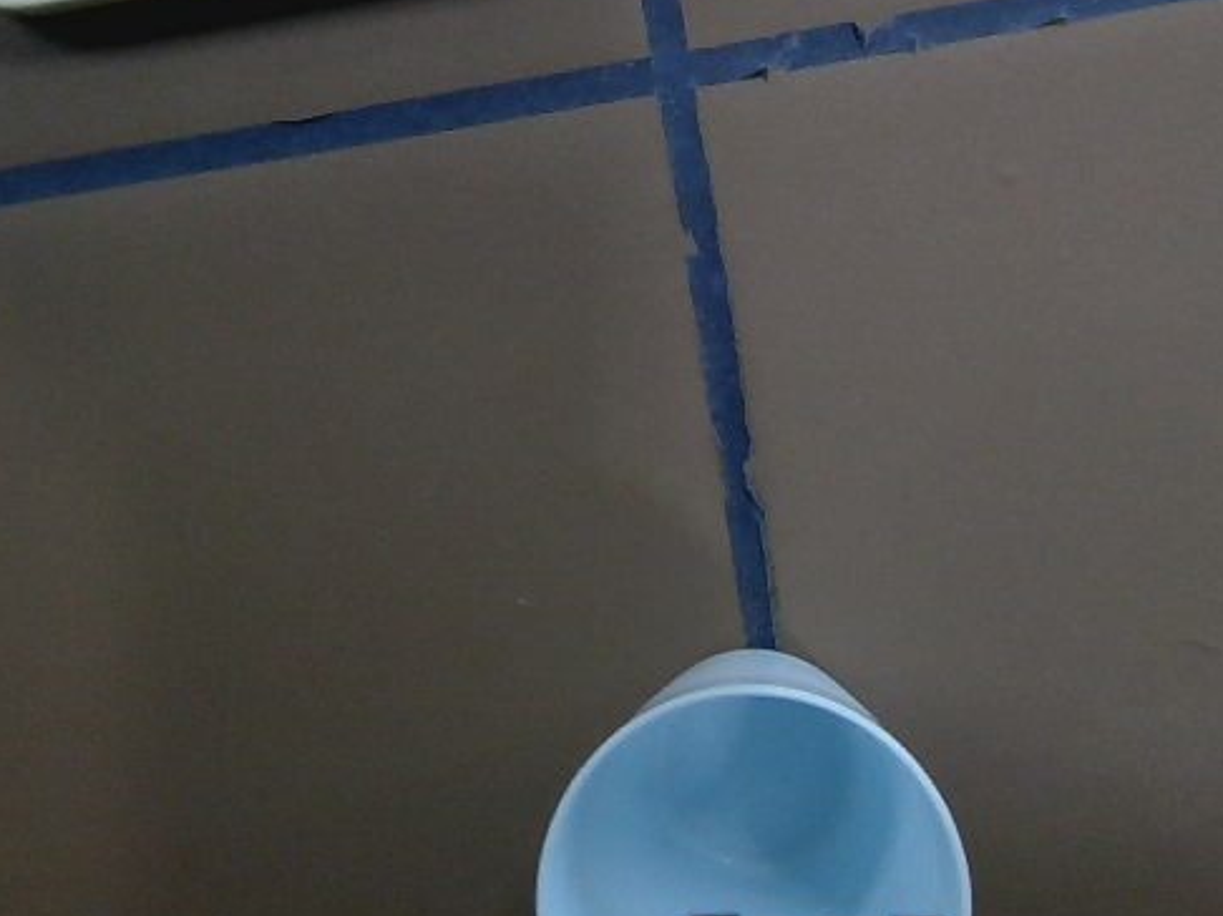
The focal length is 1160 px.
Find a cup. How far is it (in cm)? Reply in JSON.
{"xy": [756, 798], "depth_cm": 28.0}
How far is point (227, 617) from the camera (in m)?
0.29
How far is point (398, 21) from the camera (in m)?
0.30
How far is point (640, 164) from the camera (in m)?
0.30
